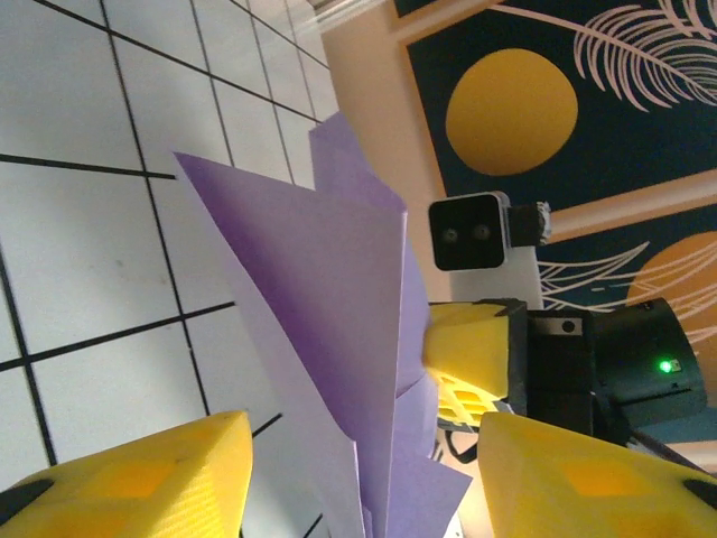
distance from the point at <340, 34> to the point at <421, 453> (centimetres)? Return JSON.
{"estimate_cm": 72.3}
Tell me the distance between the camera and the point at <89, 200>. Use centimetres. Return JSON.
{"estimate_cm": 25.6}
the point at <223, 434> or the point at <261, 395> nearer to camera
Return JSON.
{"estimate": "point at <223, 434>"}
If I'm looking through this camera, how far away is the point at <472, 150> (centimetres)? Return JSON.
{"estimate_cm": 66.7}
distance camera the point at <421, 453>
Use centimetres. Return JSON.
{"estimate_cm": 16.6}
Pick the farther one: the point at <340, 34> or the point at <213, 335>. Return JSON.
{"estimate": "point at <340, 34>"}
If you stretched a string from the point at <89, 200> straight to the point at <213, 335>, how long would it be (centimetres)? Return JSON.
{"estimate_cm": 12.1}
distance the point at <261, 395> and the point at <223, 434>
Use centimetres. Return JSON.
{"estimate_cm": 28.8}
